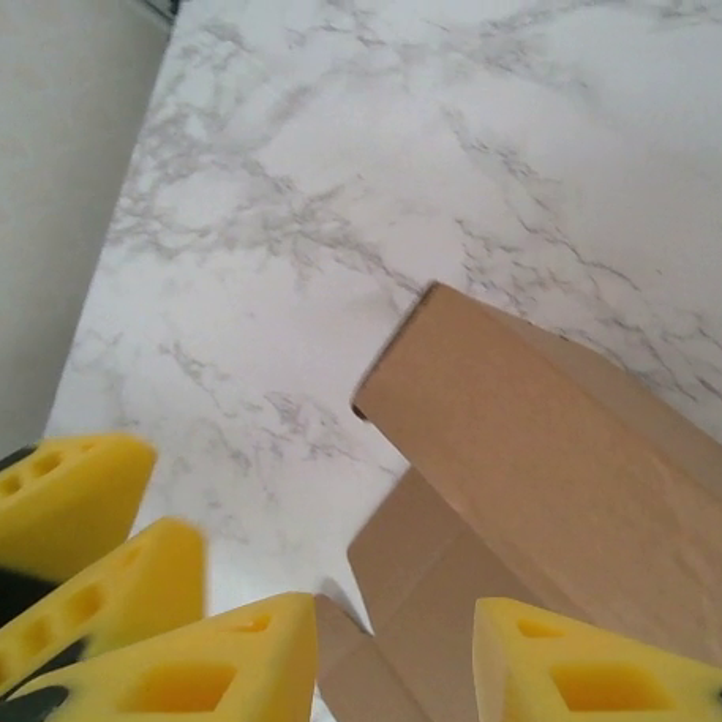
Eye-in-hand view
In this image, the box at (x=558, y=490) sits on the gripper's right.
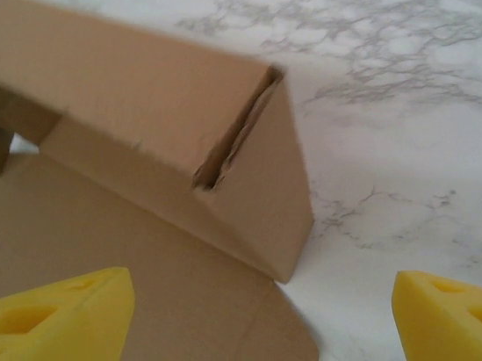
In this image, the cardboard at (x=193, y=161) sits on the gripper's left.
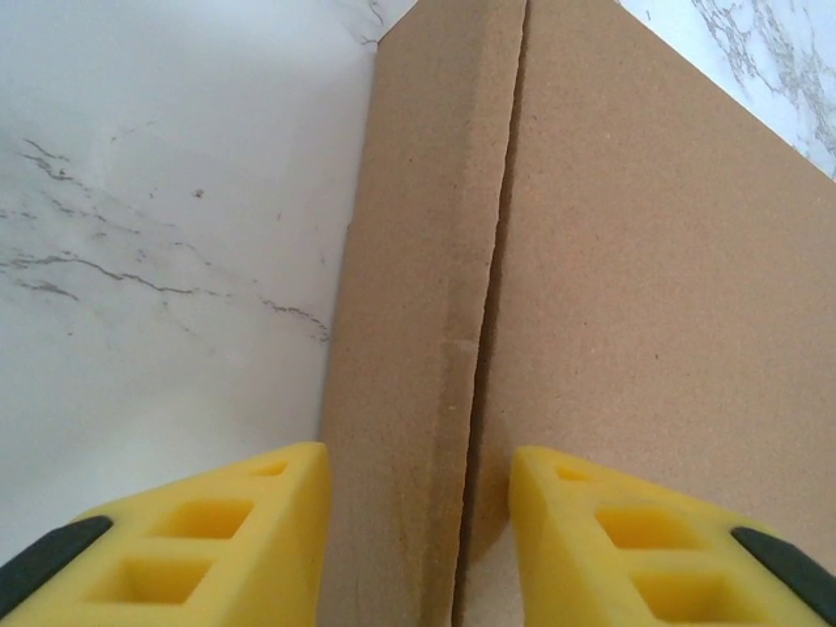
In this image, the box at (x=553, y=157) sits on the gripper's right.
